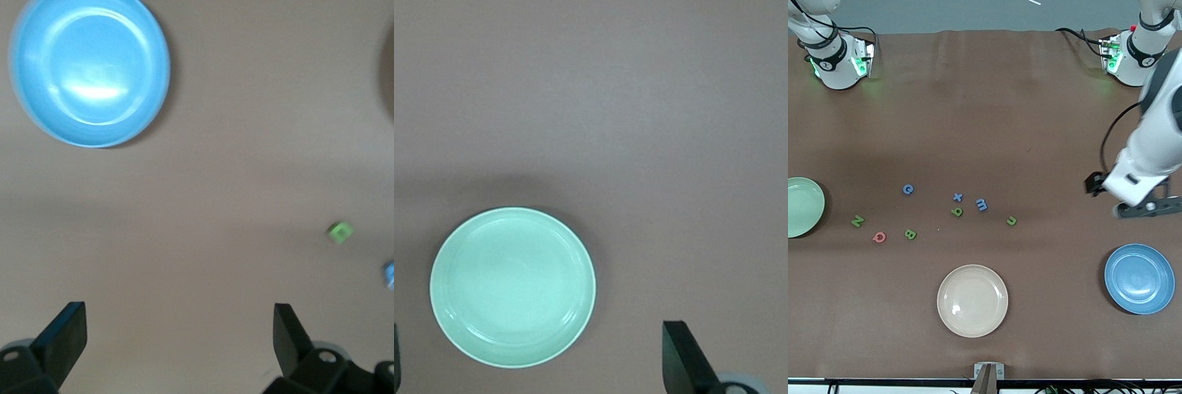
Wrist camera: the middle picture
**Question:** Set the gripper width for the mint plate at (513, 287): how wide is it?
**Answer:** 19.8 centimetres

